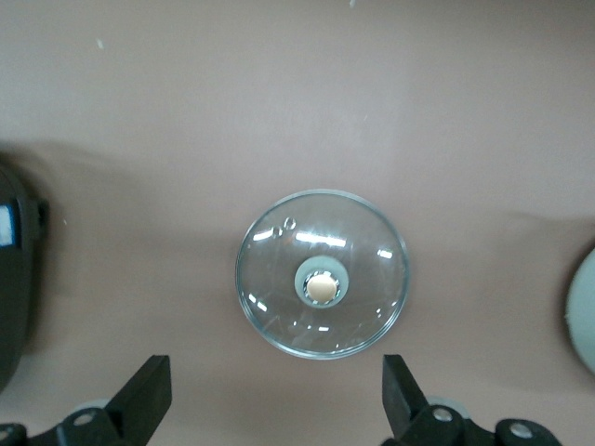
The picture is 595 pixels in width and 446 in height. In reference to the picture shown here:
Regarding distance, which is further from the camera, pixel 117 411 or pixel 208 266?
pixel 208 266

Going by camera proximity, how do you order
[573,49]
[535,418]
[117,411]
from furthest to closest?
[535,418] → [573,49] → [117,411]

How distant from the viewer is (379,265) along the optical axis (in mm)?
500

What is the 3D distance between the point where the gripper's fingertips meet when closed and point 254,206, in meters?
0.35

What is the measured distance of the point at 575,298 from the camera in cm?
47.3

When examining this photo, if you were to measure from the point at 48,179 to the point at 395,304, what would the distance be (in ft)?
1.69

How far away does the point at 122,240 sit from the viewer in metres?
0.51

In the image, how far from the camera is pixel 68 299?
0.52 meters

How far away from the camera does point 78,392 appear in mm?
539

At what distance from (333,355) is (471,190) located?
0.980 feet

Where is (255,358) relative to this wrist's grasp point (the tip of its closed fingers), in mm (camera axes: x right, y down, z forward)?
(-56, 129, 359)

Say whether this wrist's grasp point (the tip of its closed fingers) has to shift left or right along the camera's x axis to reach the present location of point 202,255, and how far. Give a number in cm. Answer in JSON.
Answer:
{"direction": "left", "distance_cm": 12.7}

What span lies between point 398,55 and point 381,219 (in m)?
0.21

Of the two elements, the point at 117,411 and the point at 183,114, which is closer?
the point at 117,411

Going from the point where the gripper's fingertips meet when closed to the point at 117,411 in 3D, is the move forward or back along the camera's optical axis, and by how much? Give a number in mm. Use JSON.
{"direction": "back", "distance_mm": 52}

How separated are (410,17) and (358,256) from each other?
1.044 feet

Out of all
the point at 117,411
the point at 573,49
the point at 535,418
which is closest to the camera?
the point at 117,411

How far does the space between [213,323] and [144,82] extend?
1.132 ft

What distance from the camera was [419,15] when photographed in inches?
17.94

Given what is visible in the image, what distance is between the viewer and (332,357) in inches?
20.20

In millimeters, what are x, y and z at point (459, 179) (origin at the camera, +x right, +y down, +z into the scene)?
(214, -64, 482)

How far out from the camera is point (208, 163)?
48.8 centimetres

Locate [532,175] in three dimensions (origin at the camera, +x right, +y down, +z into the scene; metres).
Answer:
(0.310, -0.070, 0.478)

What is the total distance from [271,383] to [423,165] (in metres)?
0.38

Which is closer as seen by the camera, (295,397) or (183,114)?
(183,114)

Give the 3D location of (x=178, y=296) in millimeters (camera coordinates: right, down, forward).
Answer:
(-175, 100, 515)

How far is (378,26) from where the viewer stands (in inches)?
18.06
